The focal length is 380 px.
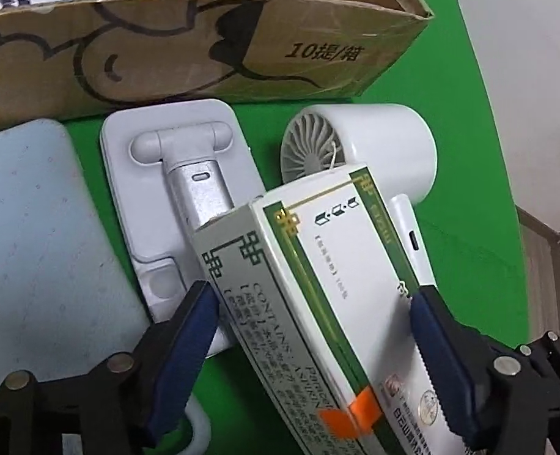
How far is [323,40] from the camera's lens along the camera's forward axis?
0.545 ft

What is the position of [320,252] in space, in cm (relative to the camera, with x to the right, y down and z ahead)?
(1.3, 0.8, 11.8)

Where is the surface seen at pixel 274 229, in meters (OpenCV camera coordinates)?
(-0.002, 0.000, 0.112)

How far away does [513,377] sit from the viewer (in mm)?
68

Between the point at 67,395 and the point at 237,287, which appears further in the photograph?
the point at 237,287

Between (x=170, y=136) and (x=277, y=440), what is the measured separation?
0.146 metres

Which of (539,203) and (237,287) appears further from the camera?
(539,203)

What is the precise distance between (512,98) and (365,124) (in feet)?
4.168

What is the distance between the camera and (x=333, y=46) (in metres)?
0.175

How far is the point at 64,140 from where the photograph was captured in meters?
0.143

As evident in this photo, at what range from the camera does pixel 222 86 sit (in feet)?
0.575

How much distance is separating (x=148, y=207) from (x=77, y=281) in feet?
0.142

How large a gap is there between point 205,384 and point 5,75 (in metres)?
0.150

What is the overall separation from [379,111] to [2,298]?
19.2 centimetres

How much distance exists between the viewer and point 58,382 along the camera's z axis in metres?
0.074

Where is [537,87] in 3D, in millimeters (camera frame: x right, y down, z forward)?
(883, -462, 1011)

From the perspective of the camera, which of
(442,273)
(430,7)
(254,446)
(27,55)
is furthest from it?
(430,7)

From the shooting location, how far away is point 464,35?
438 millimetres

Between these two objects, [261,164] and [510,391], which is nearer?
[510,391]

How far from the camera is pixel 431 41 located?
377 millimetres

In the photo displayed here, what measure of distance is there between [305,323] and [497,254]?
0.257m

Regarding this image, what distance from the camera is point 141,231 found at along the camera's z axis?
0.147 m

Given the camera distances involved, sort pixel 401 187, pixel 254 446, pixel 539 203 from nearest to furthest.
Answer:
pixel 254 446, pixel 401 187, pixel 539 203
